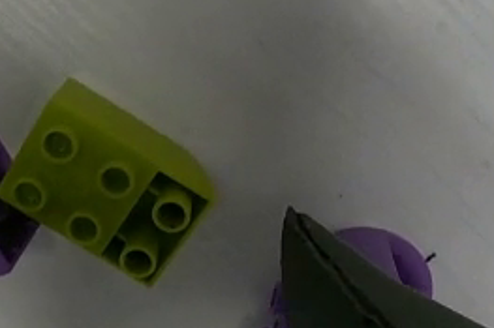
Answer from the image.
Query: Find the true width of the glossy lime brick. Tell me briefly.
Result: For the glossy lime brick, the width is 4.6 cm.
Query: From the camera, how far is the glossy lime brick? Answer in a sentence.
Result: The picture puts the glossy lime brick at a depth of 18.0 cm.
